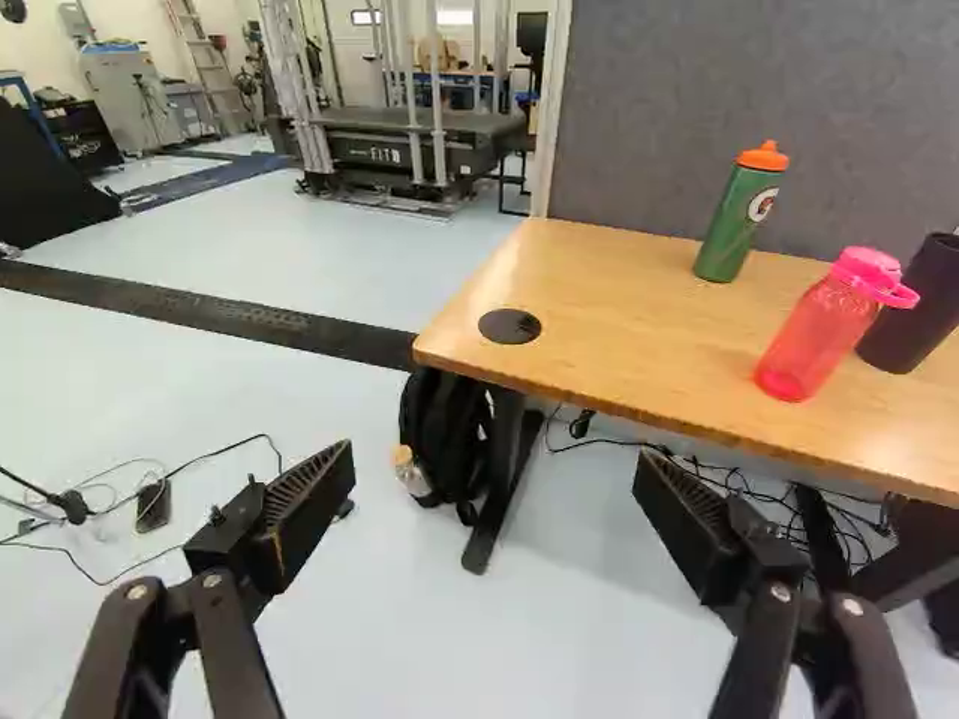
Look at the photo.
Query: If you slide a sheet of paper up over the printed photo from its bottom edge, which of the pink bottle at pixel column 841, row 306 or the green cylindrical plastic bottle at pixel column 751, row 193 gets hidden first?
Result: The pink bottle.
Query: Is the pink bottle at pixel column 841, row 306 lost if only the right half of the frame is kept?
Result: No.
